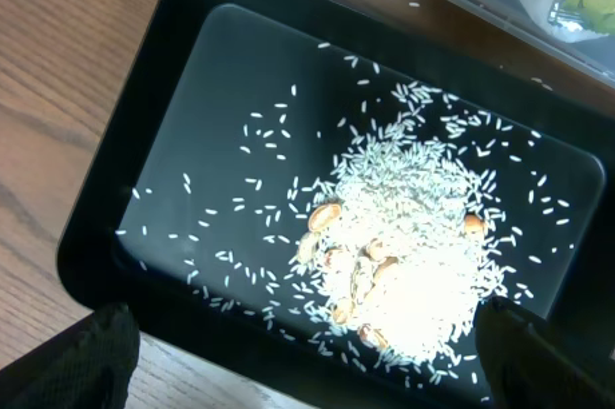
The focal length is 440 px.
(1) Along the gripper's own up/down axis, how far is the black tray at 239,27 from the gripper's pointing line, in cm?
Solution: Up: 3.6 cm
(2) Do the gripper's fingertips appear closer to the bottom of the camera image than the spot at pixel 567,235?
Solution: Yes
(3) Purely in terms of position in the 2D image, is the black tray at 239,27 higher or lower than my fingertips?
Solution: Higher
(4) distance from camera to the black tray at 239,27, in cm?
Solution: About 24.9 cm
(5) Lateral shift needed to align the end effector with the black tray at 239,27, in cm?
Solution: Left: 3.5 cm
